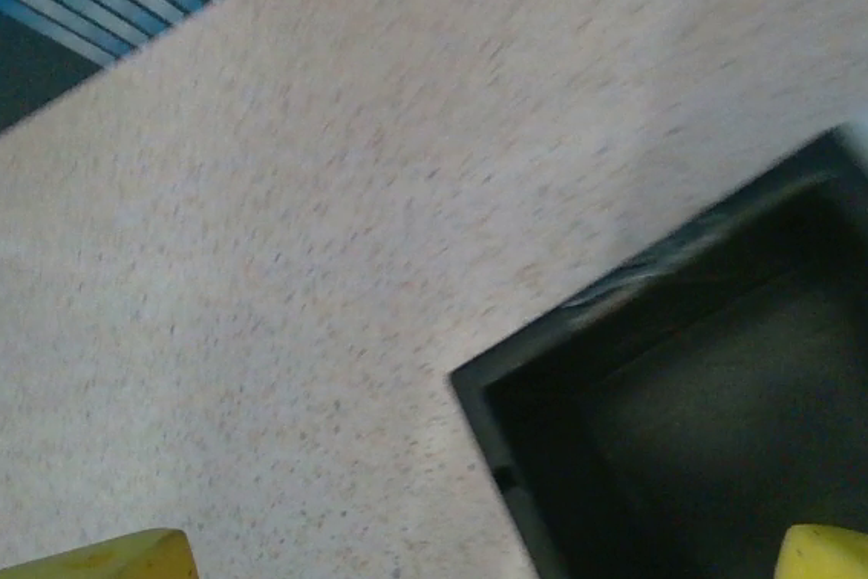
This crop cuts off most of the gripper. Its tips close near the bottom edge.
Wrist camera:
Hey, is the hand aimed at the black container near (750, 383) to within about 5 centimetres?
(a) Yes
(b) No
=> (b) No
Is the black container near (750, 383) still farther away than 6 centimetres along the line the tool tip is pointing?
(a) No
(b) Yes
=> (b) Yes
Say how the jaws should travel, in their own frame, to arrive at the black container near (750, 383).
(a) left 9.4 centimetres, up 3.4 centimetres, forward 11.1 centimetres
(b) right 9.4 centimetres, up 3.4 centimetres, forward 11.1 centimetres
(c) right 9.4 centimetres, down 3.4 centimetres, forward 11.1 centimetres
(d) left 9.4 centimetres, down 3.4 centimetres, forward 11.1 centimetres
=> (c) right 9.4 centimetres, down 3.4 centimetres, forward 11.1 centimetres
